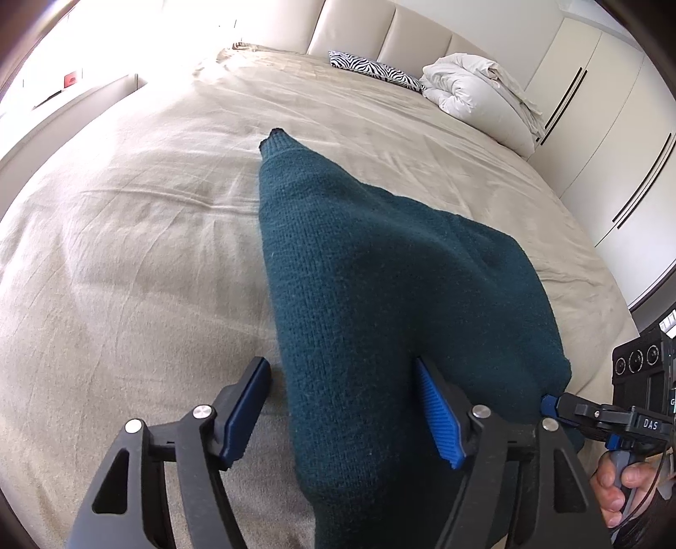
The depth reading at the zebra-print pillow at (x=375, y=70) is forty-one inches.
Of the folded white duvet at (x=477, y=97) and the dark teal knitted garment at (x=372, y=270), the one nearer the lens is the dark teal knitted garment.
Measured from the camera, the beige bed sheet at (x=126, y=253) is five inches away.
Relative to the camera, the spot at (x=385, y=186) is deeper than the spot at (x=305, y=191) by five inches.
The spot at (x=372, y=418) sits three inches from the camera.
